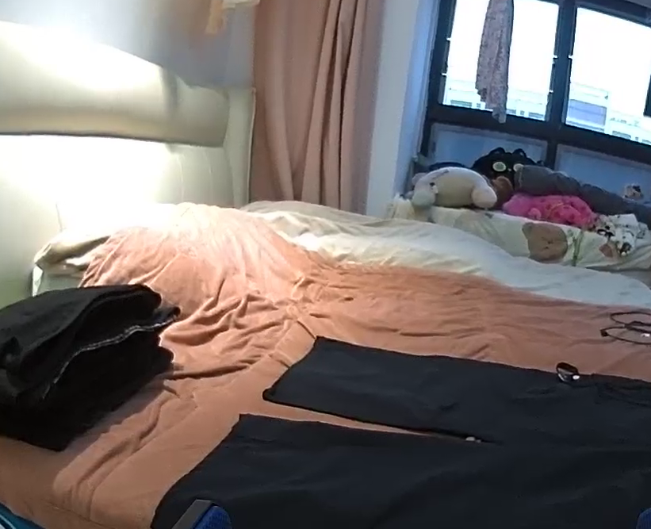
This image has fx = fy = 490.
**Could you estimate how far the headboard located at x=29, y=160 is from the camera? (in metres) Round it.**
0.92 metres.

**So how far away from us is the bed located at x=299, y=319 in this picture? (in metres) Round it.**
0.91 metres.

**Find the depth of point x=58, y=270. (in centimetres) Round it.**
89 centimetres.

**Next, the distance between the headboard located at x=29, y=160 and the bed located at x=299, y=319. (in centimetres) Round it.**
70 centimetres.

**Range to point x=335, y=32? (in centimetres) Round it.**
183 centimetres.

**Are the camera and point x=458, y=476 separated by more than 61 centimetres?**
Nope.

